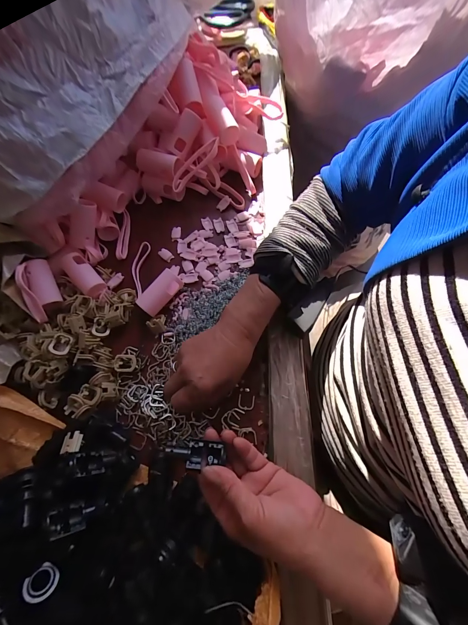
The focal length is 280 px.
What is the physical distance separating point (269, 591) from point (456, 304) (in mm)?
261

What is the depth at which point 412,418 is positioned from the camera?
0.166 metres

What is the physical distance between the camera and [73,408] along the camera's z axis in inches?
13.26

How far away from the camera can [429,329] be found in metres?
0.158

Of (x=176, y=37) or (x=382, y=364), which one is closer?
(x=382, y=364)

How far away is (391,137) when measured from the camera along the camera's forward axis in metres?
0.227

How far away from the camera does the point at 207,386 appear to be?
0.279m

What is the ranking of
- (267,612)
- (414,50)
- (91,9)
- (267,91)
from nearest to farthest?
1. (267,612)
2. (91,9)
3. (414,50)
4. (267,91)

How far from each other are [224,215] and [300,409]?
11.80 inches

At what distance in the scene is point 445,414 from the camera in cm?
14.9

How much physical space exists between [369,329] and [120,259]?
349mm

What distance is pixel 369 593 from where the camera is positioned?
0.642 feet

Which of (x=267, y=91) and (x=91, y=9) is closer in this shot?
(x=91, y=9)

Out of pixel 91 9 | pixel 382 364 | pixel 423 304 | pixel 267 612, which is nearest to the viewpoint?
pixel 423 304

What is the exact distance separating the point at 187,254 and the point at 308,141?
1.135 feet

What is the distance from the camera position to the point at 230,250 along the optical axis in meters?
0.407

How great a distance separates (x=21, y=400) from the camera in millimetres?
314

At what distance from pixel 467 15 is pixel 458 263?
463 mm

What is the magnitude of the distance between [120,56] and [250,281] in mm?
321

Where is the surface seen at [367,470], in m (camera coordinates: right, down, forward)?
(0.132, 0.156, 0.280)

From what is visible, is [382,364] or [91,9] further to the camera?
[91,9]

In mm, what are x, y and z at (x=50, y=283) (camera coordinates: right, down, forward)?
(-246, -39, 379)

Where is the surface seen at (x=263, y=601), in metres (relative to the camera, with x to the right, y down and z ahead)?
(0.024, 0.230, 0.226)
